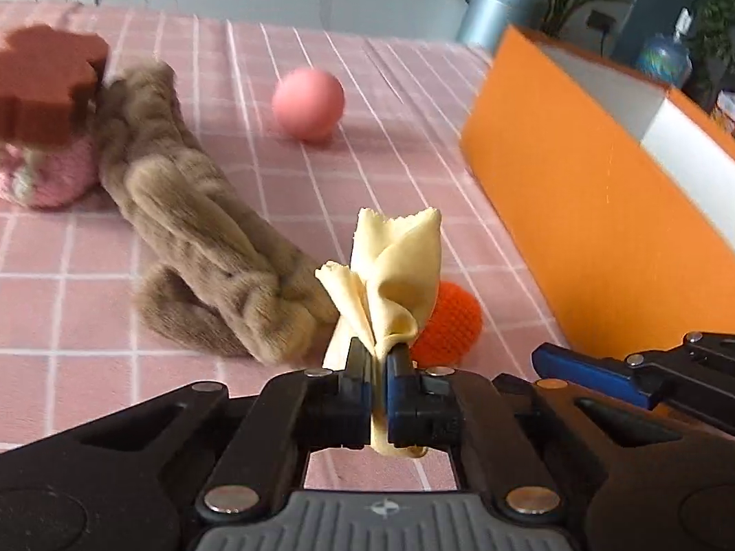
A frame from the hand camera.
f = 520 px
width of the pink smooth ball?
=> Side to side, the width of the pink smooth ball is about 5.2cm.
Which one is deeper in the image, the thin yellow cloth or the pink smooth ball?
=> In this photo, of the pink smooth ball and the thin yellow cloth, the more distant one is the pink smooth ball.
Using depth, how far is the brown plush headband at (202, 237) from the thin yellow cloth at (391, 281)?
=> The Euclidean distance from the brown plush headband to the thin yellow cloth measures 9.0cm.
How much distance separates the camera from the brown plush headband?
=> In this image, the depth of the brown plush headband is roughly 18.8cm.
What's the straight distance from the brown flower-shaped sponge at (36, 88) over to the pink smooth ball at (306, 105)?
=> A string stretched from the brown flower-shaped sponge to the pink smooth ball would measure 18.3cm.
